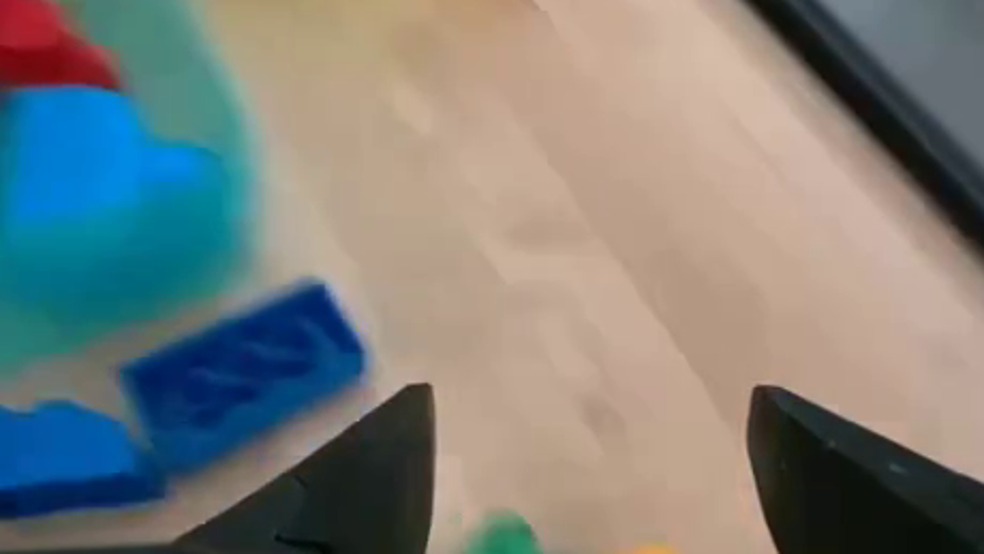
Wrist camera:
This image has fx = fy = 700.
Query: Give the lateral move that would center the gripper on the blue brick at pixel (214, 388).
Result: 10.2 centimetres left
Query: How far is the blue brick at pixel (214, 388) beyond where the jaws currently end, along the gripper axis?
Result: Approx. 8.1 centimetres
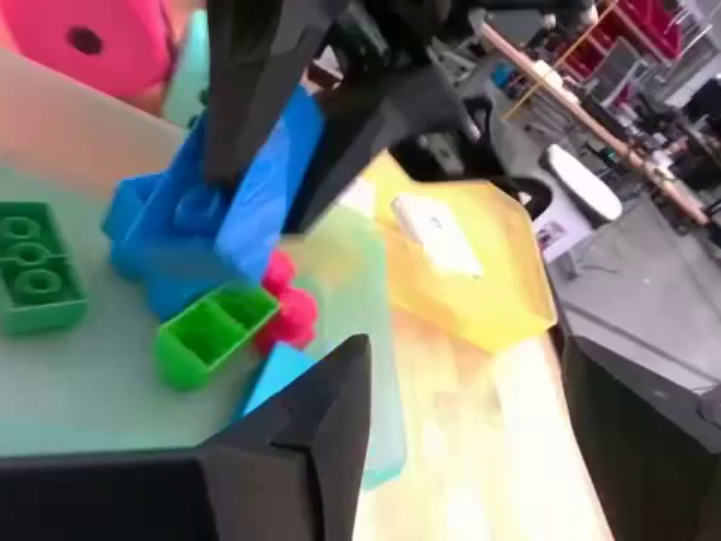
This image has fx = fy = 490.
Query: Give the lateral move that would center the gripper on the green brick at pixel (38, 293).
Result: 18.8 centimetres left
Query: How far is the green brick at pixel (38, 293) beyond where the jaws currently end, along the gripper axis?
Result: Approx. 10.7 centimetres
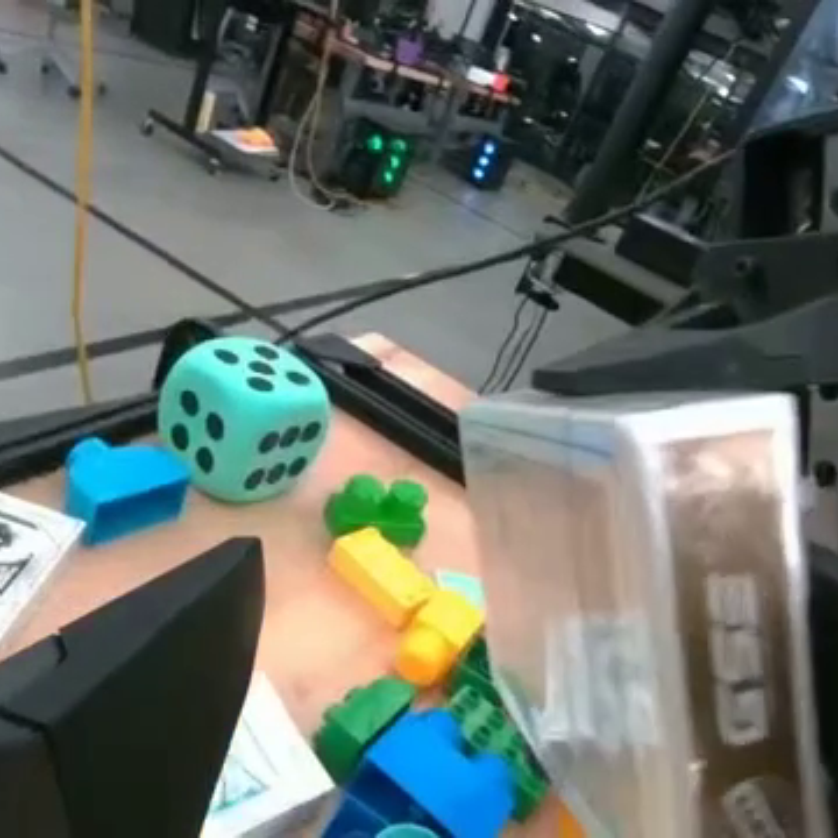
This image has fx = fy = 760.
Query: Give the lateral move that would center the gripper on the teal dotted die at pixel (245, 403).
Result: 12.3 centimetres left
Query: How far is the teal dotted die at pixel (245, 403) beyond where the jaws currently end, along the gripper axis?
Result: Approx. 32.8 centimetres
